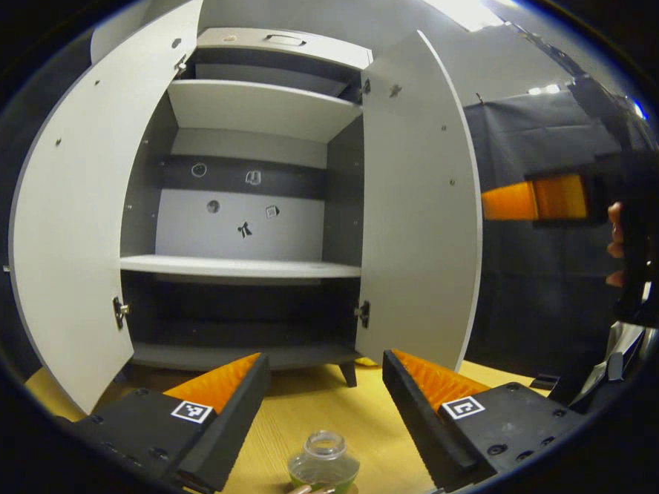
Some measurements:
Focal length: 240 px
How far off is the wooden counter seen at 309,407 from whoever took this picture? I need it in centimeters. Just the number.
40.8
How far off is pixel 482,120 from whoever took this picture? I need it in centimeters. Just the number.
103.5
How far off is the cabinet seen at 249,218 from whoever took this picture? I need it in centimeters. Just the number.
65.4
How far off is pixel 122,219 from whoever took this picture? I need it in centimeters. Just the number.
30.8
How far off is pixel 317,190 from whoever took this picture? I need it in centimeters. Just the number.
73.3
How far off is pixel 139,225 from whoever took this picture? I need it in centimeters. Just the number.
41.5
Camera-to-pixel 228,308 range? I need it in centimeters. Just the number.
61.3
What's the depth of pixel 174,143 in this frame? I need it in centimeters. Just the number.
54.5
